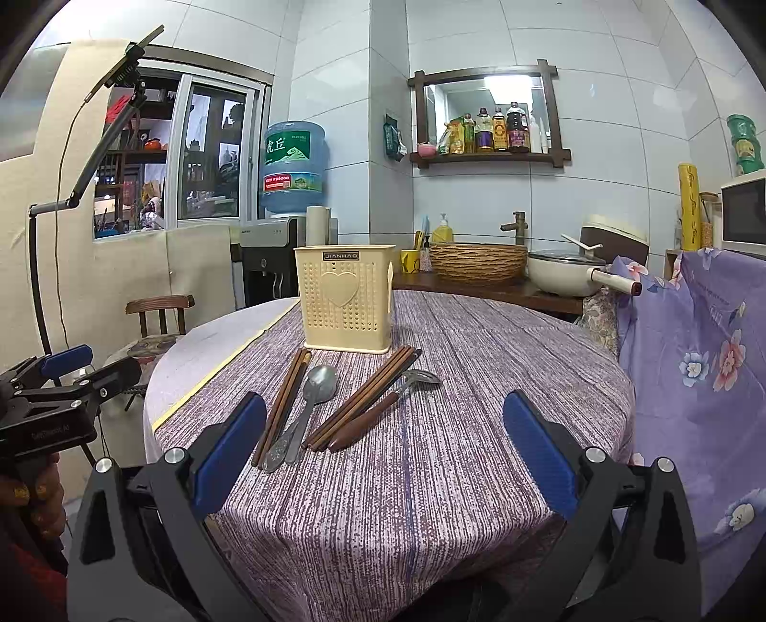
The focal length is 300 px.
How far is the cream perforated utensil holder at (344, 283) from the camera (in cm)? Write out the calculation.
True size ≈ 13.5 cm
Edges: (300, 299), (391, 299)
Size in the image = 391 - 300 = 91 px
Distance = focal length · true size / size in the image = 300 · 13.5 / 91 = 44.5 cm
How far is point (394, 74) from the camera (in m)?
1.13
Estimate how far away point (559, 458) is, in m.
0.07
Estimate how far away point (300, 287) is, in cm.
42.6
